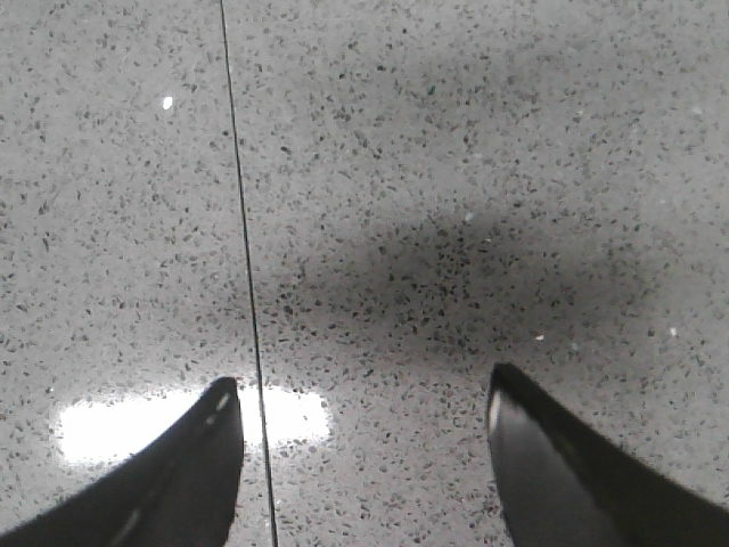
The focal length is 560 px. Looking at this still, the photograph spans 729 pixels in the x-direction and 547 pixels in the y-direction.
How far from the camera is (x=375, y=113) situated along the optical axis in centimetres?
22.2

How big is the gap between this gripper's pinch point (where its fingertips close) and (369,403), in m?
0.106

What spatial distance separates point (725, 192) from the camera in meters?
0.224

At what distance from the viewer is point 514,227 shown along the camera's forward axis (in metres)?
0.222

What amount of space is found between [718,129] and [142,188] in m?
0.228

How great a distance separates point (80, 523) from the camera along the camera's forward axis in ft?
0.217

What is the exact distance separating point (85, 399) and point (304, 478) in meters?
0.089

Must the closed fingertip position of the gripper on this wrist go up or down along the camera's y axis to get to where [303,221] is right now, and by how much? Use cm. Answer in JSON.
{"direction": "up", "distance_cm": 4.7}

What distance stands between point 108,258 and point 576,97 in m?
0.194

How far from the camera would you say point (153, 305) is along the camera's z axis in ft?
0.716

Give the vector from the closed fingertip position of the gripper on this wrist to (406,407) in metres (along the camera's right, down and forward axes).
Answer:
(0.015, 0.026, 0.103)

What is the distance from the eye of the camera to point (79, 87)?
220mm

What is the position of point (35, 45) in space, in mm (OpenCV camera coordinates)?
(-126, -84, 220)

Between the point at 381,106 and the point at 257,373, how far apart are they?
0.115 meters

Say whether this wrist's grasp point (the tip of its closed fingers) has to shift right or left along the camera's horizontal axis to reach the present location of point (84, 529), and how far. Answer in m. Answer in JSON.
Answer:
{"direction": "left", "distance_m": 0.035}

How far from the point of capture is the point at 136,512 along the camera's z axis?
6.8cm

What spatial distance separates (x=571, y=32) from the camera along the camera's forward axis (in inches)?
8.85

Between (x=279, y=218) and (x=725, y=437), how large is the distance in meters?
0.195

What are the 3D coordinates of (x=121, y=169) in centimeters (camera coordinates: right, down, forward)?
(-9.3, -3.5, 21.9)

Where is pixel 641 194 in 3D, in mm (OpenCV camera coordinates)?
(111, -26, 224)

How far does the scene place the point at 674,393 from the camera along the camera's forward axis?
22.2 centimetres

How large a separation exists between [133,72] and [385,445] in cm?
17.5
